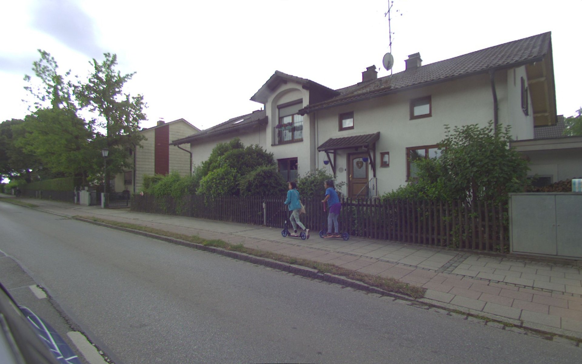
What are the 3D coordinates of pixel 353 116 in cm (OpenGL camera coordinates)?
(292, 272, -1311)

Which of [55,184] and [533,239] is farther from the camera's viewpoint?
[55,184]

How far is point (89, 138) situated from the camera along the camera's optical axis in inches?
1021

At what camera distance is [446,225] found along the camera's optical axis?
258 inches

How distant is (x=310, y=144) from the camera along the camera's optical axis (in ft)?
46.7

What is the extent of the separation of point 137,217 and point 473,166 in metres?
14.4

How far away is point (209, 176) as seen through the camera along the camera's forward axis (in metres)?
12.7

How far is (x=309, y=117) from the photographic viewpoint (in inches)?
562

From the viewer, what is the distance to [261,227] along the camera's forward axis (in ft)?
33.8

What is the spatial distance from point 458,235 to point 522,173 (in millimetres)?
1657

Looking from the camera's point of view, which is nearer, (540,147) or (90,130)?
(540,147)

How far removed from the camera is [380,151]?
12197mm

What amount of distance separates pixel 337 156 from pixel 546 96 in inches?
430

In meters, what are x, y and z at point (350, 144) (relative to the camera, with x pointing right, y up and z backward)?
(2.55, 1.41, -12.08)

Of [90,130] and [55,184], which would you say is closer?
[90,130]

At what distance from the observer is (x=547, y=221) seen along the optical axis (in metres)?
5.42

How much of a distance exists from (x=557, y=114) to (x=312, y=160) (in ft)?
42.8

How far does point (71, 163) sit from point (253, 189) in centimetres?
2154

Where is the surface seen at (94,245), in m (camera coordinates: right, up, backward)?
(-5.01, -1.63, -7.90)

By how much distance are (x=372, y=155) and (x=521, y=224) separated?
23.0ft

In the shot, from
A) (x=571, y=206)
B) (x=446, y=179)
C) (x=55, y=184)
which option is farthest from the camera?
(x=55, y=184)

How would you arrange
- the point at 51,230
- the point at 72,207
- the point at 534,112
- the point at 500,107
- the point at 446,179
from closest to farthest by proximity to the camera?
the point at 446,179 → the point at 500,107 → the point at 51,230 → the point at 534,112 → the point at 72,207

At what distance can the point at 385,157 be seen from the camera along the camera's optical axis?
40.8 feet
